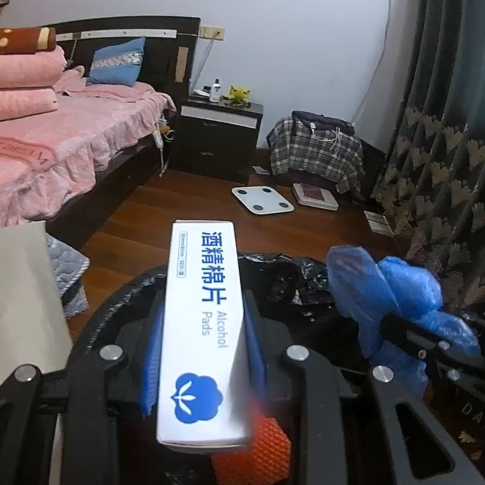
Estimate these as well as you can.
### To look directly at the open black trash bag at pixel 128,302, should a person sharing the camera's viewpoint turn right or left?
left

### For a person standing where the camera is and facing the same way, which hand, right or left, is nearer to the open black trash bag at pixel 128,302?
left

